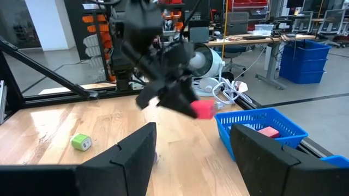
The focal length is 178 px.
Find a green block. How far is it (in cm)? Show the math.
Pixel: (80, 142)
Edges: (70, 139), (91, 144)
Span in the image = sqrt((91 - 70)^2 + (144 - 139)^2) = 22 px
Actual span ≈ 4.7 cm
Distance from the camera = focal length * actual span / span in the image = 178 * 4.7 / 22 = 38.0 cm
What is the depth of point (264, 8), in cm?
433.9
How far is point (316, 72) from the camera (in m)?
2.719
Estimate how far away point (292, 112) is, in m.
2.049
